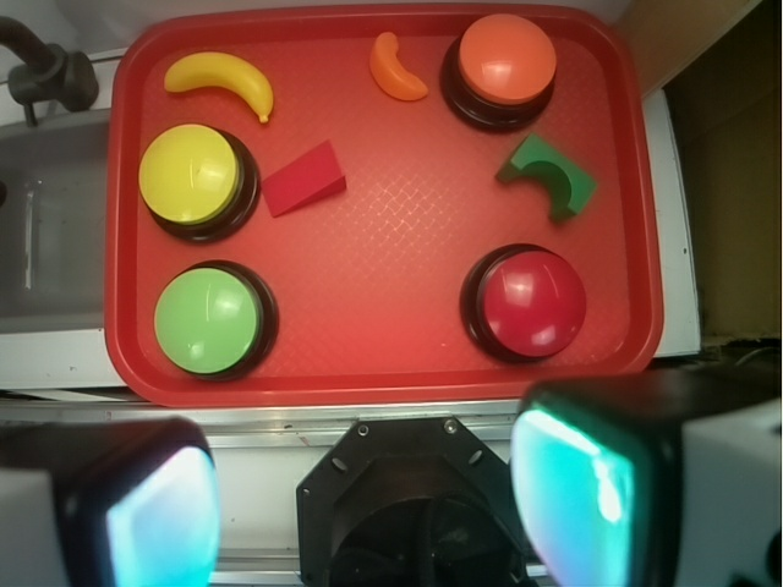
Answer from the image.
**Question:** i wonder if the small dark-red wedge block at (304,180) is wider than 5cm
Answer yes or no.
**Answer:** no

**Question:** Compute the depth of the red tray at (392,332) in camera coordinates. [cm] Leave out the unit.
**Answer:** 30.2

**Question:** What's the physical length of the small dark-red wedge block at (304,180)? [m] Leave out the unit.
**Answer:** 0.062

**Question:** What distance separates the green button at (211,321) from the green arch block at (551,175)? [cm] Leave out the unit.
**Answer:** 26.5

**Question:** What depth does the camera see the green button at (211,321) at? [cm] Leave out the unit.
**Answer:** 26.7

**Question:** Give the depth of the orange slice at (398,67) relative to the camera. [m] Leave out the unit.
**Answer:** 0.305

